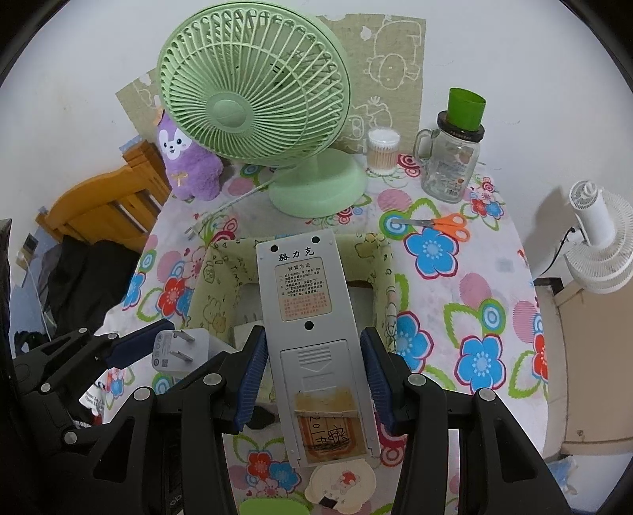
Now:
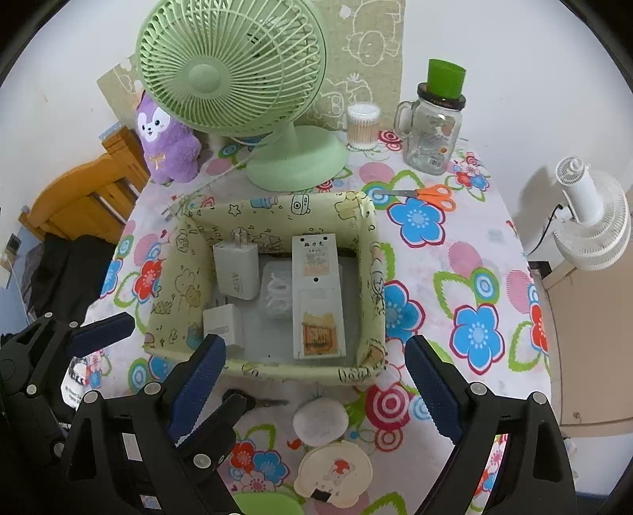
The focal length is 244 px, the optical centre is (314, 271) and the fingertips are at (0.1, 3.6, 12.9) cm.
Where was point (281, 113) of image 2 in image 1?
[305, 148]
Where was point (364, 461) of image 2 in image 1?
[369, 474]
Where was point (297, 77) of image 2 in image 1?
[322, 116]
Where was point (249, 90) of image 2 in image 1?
[273, 127]
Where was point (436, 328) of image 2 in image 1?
[443, 356]
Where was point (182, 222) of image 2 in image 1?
[208, 252]
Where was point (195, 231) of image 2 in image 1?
[220, 262]
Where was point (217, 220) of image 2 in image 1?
[241, 253]
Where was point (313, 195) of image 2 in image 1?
[334, 231]
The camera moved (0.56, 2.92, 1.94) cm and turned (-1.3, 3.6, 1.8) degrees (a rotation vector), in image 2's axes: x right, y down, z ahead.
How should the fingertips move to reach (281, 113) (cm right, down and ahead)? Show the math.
In image 1: (305, 148)
Lens distortion: too large to triangulate
Depth ≈ 22.6 cm
Right of the camera ≈ -3.7 cm
Down from the camera ≈ -17.2 cm
Offset = (right, down, depth) - fingertips = (-3.7, -17.2, 22.6) - (0.1, 3.6, 12.9) = (-3.8, -20.8, 9.7) cm
Between the fingers? no
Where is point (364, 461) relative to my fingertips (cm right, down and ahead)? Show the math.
In image 1: (369, 474)
Lens distortion: too large to triangulate
Depth ≈ 18.4 cm
Right of the camera ≈ 4.9 cm
Down from the camera ≈ 18.8 cm
Offset = (right, down, depth) - fingertips = (4.9, 18.8, 18.4) - (0.1, 3.6, 12.9) = (4.8, 15.2, 5.5) cm
Between the fingers? no
